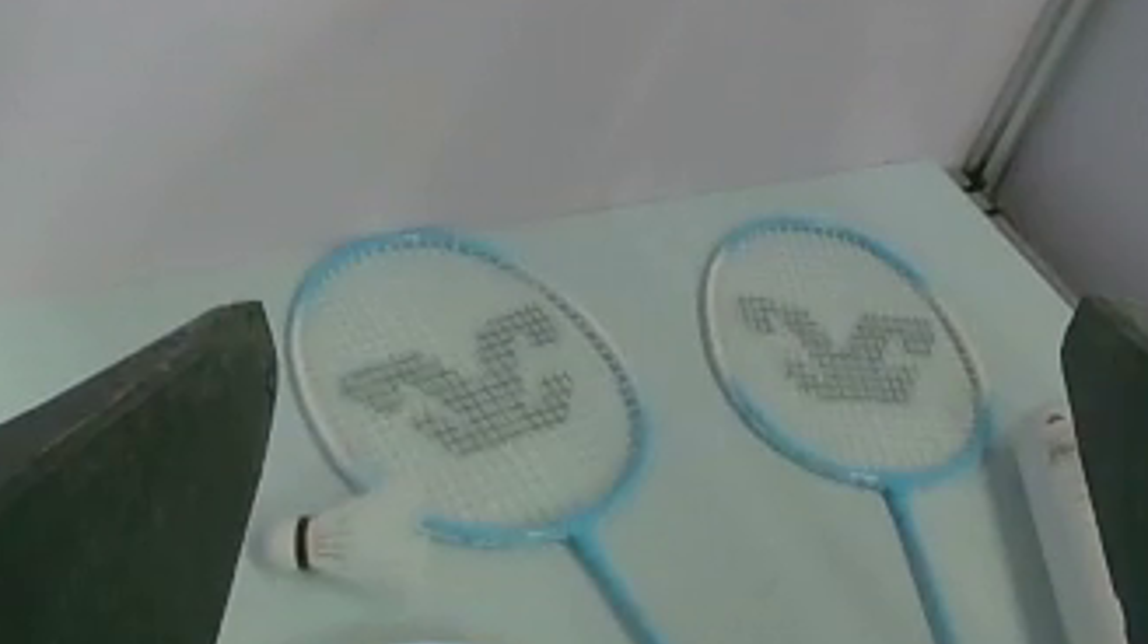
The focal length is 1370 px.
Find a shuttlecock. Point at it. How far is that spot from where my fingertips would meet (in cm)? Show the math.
Where the fingertips would meet: pixel (663, 302), depth ≈ 14.9 cm
Shuttlecock: pixel (369, 540), depth ≈ 71.2 cm
Forward = object depth − fingertip depth = 71.2 − 14.9 = 56.3 cm
Right of the fingertips ≈ -16.1 cm
Down from the fingertips ≈ 19.1 cm
Distance = √(forward² + right² + down²) = √(56.3² + (-16.1)² + 19.1²) = 61.6 cm
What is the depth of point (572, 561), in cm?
73.8
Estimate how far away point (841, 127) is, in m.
1.060
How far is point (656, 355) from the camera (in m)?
0.879
